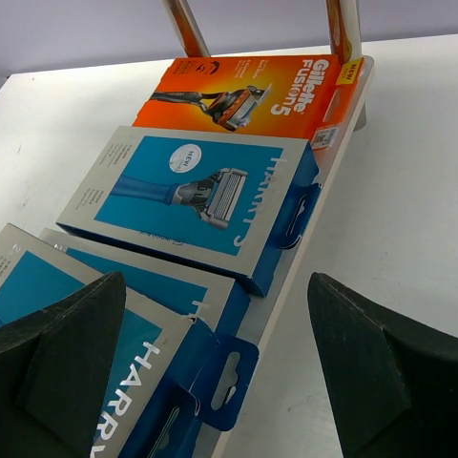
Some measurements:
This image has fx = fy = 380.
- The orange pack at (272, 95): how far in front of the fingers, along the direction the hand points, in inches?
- Roughly 8.2 in
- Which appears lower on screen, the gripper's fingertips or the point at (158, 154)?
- The gripper's fingertips
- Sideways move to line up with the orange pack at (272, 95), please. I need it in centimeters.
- 5.0 cm right
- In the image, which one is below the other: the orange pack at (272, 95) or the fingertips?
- The fingertips
